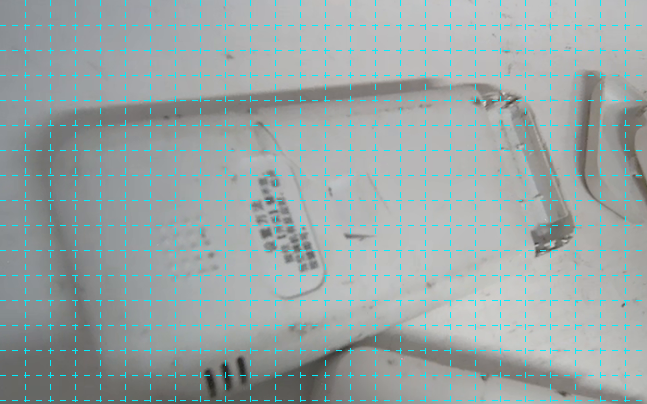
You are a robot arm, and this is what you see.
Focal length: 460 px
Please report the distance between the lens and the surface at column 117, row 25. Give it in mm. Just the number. 118
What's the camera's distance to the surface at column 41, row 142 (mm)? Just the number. 105
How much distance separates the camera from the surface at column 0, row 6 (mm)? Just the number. 111
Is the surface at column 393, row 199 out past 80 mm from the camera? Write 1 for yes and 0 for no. 1
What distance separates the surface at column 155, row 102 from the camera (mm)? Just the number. 115
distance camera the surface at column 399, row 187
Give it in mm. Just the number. 112
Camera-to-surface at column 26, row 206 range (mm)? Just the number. 101
